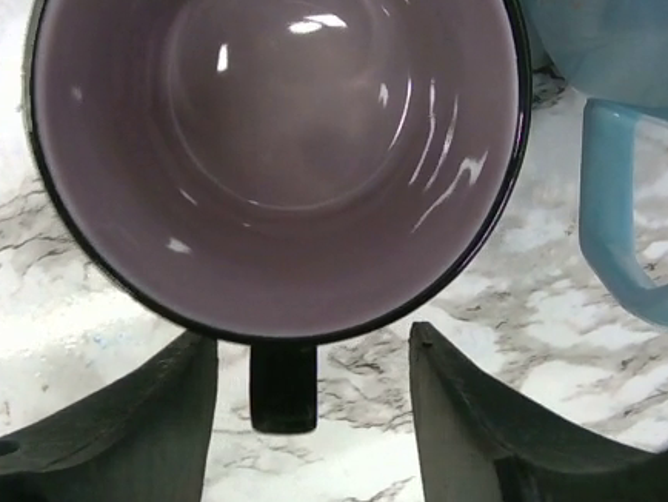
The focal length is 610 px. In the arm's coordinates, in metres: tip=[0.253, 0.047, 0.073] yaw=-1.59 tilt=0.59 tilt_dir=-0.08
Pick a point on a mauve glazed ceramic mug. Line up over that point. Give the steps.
Mauve glazed ceramic mug: at (277, 74)
Spot straight below the gripper: (313, 338)
Offset right in the picture ~ -0.009 m
Offset up in the picture ~ 0.063 m
Picture right, in the arm's axes = (cos(yaw), sin(yaw)) = (cos(-1.59), sin(-1.59)) = (-0.019, -1.000)
Picture up, in the arm's axes = (-sin(yaw), cos(yaw)) = (1.000, -0.019)
Move = offset right * picture right + offset up * picture up = -0.009 * (-0.019, -1.000) + 0.063 * (1.000, -0.019) = (0.063, 0.008) m
New position = tip + move = (0.253, 0.047) + (0.063, 0.008) = (0.316, 0.055) m
Distance to move = sqrt(0.063**2 + 0.008**2) = 0.064 m
Lined up already (within 0.02 m)? 0.064 >= 0.02, so no
